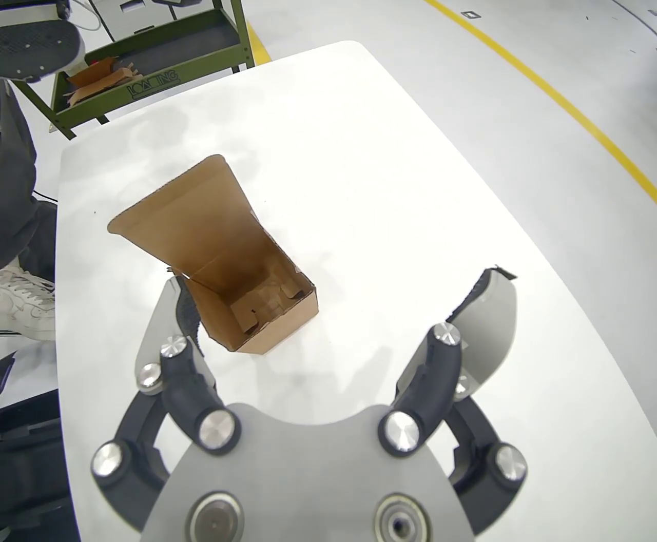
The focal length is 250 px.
The depth of the spot at [281, 33] is 148.9 cm.
The depth of the green cart at [154, 66] is 72.8 cm.
The depth of the carton at [246, 277] is 26.9 cm.
The depth of the spot at [122, 380] is 26.9 cm.
The depth of the spot at [400, 264] is 29.2 cm.
The depth of the spot at [80, 307] is 30.2 cm.
The distance from the camera to the spot at [412, 271] is 28.8 cm.
